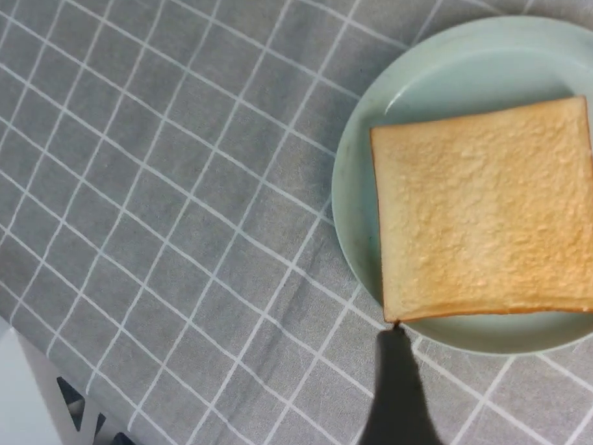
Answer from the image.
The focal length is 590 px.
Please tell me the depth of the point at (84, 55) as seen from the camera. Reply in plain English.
0.483 meters.

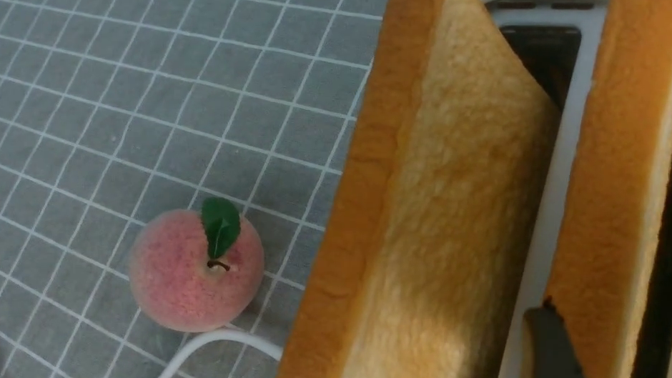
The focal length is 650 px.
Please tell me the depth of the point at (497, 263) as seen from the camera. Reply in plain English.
0.177 meters.

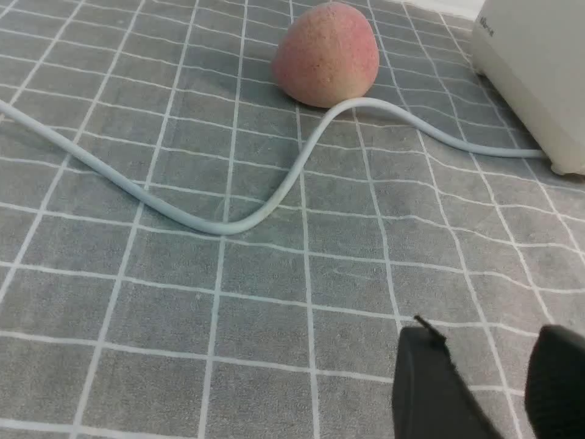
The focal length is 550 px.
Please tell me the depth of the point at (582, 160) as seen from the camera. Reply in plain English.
0.423 meters.

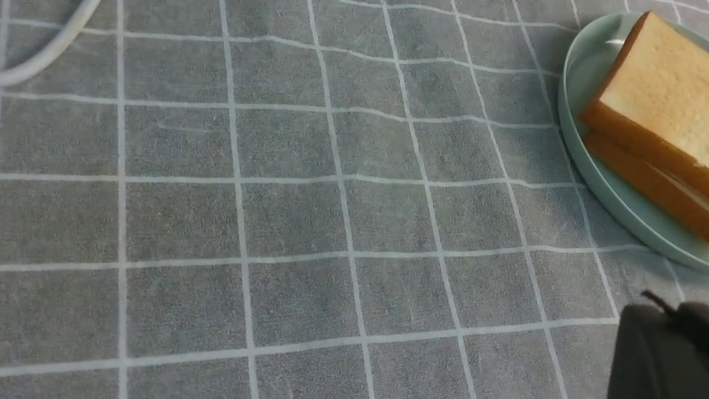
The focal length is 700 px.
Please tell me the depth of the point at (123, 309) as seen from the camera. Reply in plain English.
0.282 meters.

